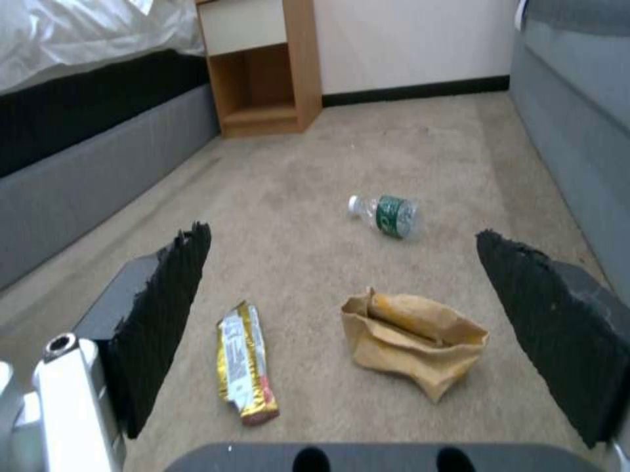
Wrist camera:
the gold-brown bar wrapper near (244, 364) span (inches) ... 6
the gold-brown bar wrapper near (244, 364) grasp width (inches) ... 3
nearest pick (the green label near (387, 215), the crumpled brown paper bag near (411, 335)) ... crumpled brown paper bag
